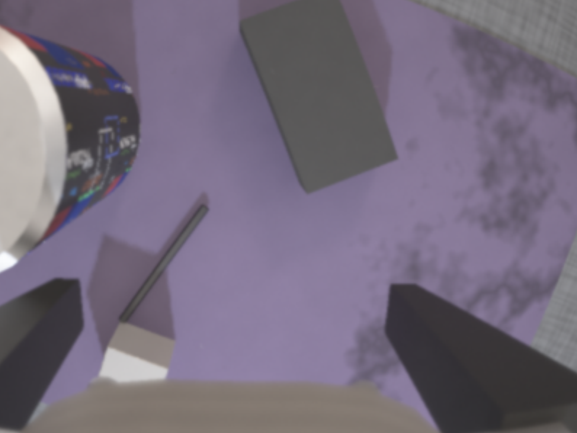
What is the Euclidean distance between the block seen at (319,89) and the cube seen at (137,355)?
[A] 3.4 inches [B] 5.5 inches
B
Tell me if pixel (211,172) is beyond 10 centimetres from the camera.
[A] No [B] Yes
B
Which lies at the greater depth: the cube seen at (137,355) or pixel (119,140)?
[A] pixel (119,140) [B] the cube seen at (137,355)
B
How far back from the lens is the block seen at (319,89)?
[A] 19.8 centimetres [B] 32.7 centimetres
A
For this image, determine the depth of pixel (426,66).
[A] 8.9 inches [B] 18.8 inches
A
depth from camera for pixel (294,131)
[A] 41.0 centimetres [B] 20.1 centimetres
B
